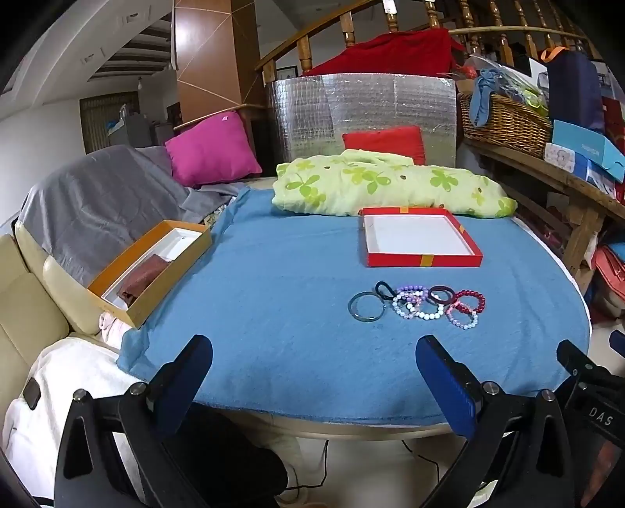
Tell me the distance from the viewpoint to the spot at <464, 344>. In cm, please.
30.9 centimetres
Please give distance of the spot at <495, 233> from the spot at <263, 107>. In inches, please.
49.0 inches
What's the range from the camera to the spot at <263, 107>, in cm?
108.3 centimetres
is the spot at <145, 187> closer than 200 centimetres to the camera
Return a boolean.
True
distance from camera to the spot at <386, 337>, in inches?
13.8 inches
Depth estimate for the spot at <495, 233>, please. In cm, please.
55.3 centimetres
